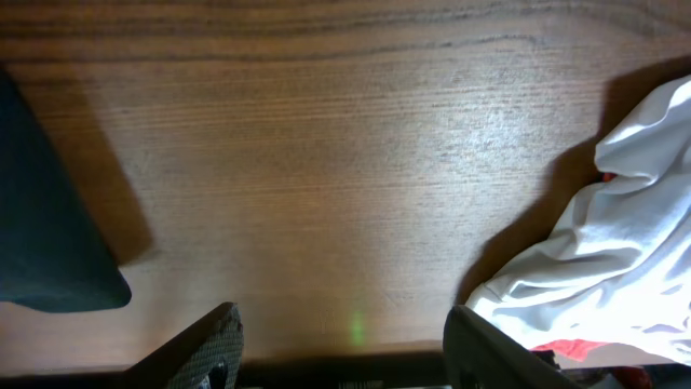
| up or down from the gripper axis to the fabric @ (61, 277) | Down |
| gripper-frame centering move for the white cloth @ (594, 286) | Right: 142 mm and down: 58 mm |
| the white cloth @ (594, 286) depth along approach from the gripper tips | 86 mm |
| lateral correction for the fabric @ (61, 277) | Left |
